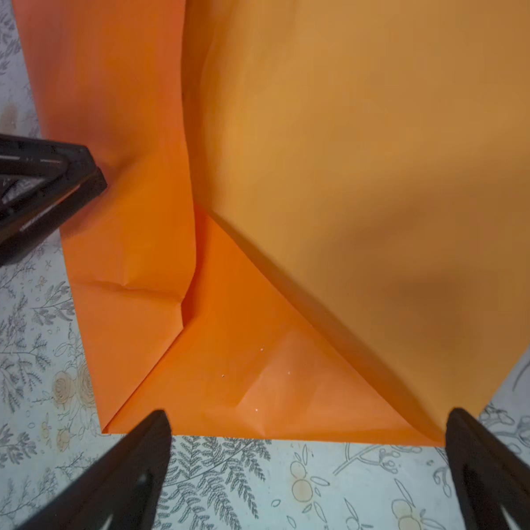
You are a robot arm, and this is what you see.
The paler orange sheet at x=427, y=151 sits 0.136 m from the gripper's fingertips.
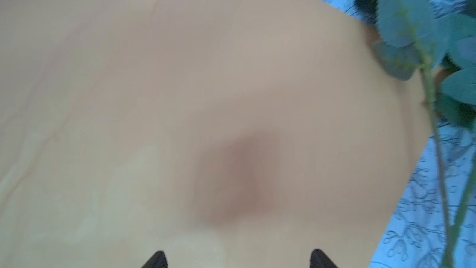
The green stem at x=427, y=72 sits 0.185 m from the gripper's fingertips.
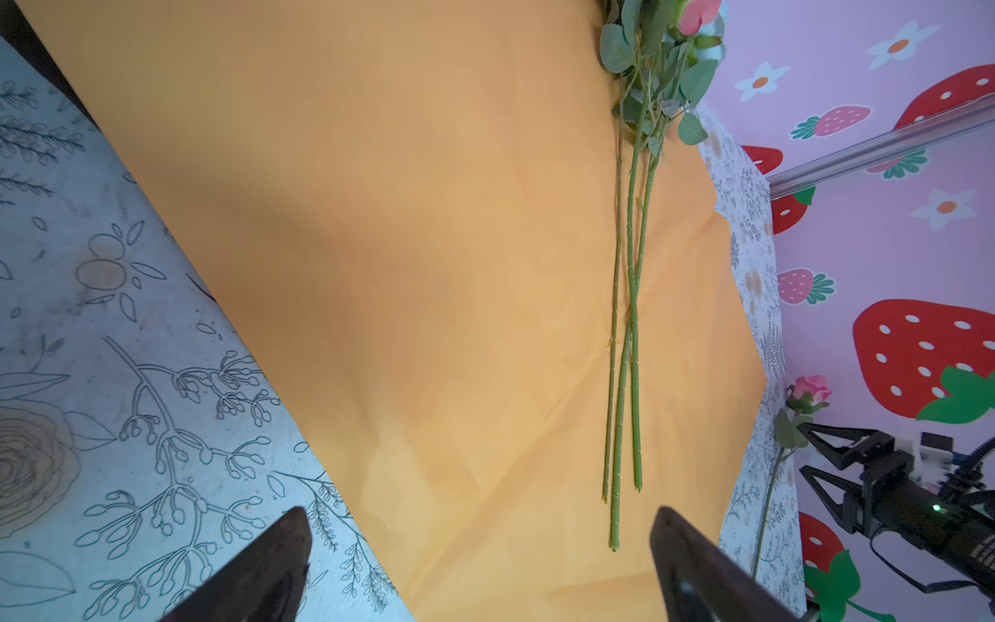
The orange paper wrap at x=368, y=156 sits 0.179 m from the gripper's fingertips.
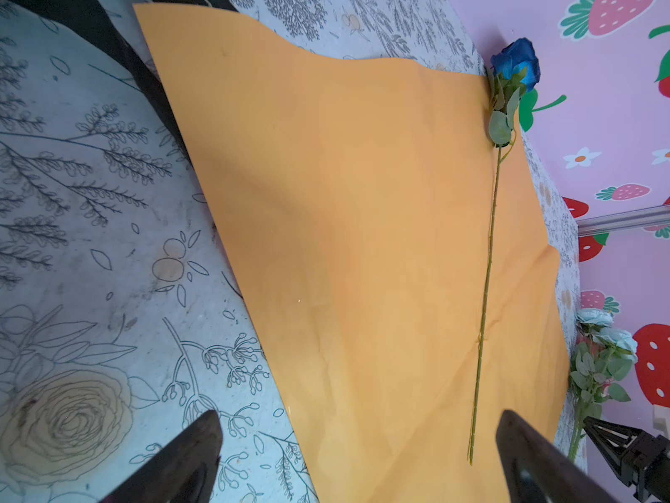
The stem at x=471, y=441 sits 0.264 m from the gripper's fingertips.
